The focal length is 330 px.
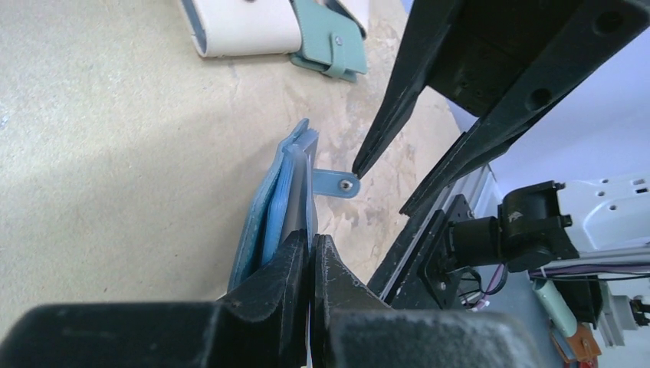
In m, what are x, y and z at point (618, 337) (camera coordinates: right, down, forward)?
(1.007, 0.529, 1.140)

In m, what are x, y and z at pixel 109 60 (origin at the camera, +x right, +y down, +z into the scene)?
(-0.137, -0.078, 0.204)

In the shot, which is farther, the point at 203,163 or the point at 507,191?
the point at 507,191

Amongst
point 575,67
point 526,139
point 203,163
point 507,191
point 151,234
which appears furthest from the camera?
point 507,191

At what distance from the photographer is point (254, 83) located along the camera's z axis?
0.285 m

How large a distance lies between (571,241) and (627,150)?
34.6 centimetres

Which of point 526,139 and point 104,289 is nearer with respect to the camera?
point 104,289

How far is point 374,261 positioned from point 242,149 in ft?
0.589

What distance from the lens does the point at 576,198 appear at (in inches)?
13.62

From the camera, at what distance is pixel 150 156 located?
0.682ft

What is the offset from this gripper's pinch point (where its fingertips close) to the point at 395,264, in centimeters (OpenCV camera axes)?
(8.2, 6.5, 22.5)

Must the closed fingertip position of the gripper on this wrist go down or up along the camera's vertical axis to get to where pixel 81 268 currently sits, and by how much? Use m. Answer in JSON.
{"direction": "down", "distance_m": 0.018}

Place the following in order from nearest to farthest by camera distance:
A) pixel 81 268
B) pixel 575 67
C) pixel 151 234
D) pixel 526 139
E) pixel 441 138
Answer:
pixel 575 67 < pixel 81 268 < pixel 151 234 < pixel 441 138 < pixel 526 139

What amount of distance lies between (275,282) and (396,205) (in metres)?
0.331

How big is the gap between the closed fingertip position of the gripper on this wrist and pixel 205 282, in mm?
105

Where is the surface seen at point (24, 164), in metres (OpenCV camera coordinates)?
(-0.152, -0.011, 0.163)

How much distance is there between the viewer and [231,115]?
0.855ft

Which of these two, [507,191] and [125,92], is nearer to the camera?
[125,92]

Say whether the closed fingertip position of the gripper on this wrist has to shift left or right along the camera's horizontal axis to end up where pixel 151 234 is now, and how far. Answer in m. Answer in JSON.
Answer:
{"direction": "left", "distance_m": 0.099}

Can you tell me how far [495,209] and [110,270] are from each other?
2.118 feet

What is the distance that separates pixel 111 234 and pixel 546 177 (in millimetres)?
716

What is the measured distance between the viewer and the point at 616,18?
0.375ft

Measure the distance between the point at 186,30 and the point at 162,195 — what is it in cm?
13.2

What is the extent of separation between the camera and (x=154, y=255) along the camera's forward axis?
195mm

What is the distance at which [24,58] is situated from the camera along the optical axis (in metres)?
0.174

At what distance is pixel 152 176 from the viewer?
0.676 feet

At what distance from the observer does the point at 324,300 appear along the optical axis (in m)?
0.075
